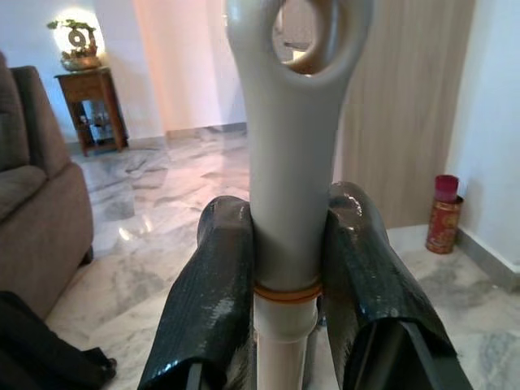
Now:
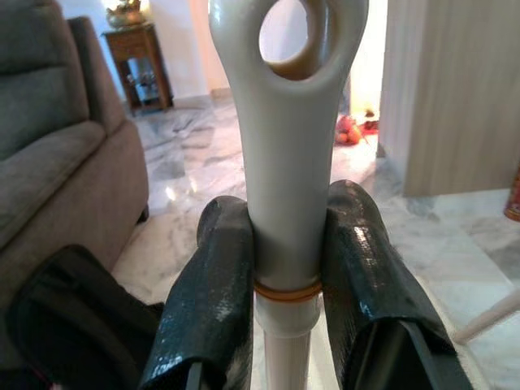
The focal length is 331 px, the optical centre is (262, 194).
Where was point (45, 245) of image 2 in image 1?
out of view
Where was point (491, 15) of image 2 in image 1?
[397, 78]
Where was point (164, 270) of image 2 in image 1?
[104, 314]
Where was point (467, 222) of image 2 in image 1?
hidden
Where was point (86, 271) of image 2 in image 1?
[13, 319]
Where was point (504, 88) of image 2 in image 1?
[416, 137]
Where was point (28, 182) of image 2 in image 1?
out of view
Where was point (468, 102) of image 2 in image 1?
[388, 148]
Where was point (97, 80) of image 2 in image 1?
[41, 125]
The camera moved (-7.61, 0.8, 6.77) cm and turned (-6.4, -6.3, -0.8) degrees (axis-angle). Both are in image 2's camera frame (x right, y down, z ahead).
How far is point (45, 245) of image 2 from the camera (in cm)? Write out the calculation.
Match in image 1: out of view, so can't triangulate
Depth by eye ≈ 80.3 cm
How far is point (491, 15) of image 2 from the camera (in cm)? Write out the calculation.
Match in image 1: (397, 78)
Lens distortion: small
With the camera's turn undone = (397, 78) rotated by (6.4, 6.3, 0.8) degrees = (452, 29)
Disparity in x = 452 − 491 = -39 px
Pixels from centre = 452 − 262 = 190 px
Depth = (focal length × move right − pixels from centre × move ahead) ÷ disparity = (331 × (-7.61) − 190 × 6.77) ÷ (-39) = (-2518.91 − 1286.3) ÷ (-39) = -3805.21 ÷ (-39) = 97.6 cm
